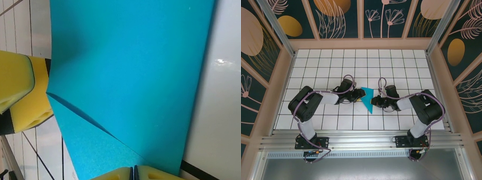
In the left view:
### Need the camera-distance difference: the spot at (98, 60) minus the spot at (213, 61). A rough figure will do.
5 centimeters

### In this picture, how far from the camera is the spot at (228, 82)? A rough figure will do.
6 centimeters

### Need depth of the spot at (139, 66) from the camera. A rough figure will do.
10 centimeters

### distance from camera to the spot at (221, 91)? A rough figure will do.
7 centimeters

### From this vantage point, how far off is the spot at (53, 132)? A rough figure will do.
22 centimeters

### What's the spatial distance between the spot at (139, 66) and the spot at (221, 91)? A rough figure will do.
4 centimeters

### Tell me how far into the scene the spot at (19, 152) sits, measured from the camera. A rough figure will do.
40 centimeters

